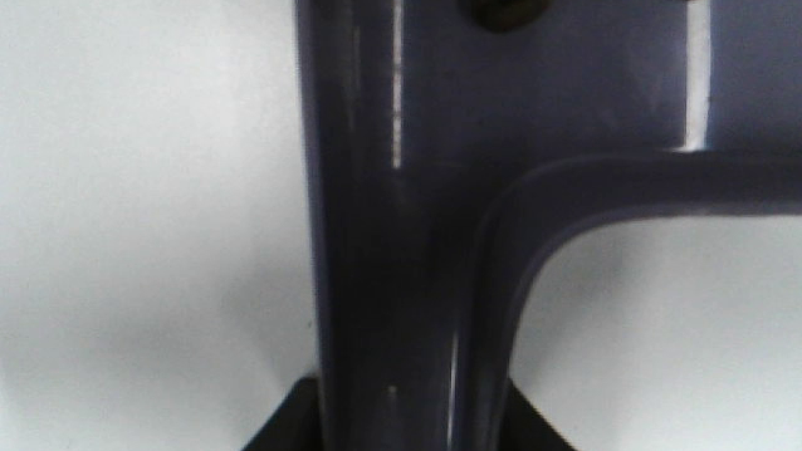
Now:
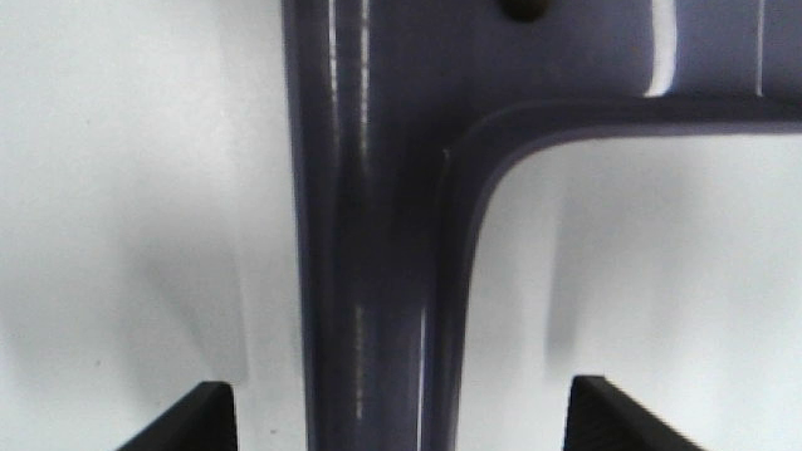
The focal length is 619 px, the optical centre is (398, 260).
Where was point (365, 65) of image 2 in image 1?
moved
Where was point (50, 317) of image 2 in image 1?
[278, 255]
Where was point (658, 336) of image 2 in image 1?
out of view
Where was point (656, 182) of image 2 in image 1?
out of view
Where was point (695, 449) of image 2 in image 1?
on the gripper
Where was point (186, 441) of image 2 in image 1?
on the gripper
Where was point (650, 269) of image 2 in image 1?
out of view
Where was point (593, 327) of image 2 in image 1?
out of view
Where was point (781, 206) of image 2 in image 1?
out of view
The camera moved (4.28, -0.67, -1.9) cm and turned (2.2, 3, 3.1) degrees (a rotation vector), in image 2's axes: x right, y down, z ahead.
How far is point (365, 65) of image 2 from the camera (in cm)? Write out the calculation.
Same point in image 1: it moved, so can't triangulate
Estimated depth ≈ 11.4 cm
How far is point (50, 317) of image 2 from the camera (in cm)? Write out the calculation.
Same point in image 1: (278, 255)
Lens distortion: small
Corrected for the turn = (278, 255) rotated by (-2.2, -3, -3.1) degrees = (244, 286)
Disparity in x = 244 - 50 = 194 px
Pixels from centre = 244 - 398 = -154 px
Depth = (focal length · move right - pixels from centre · move ahead) / disparity = (619 · 4.28 - (-154) · (-1.9)) / 194 = (2649.32 - 292.6) / 194 = 2356.72 / 194 = 12.1 cm
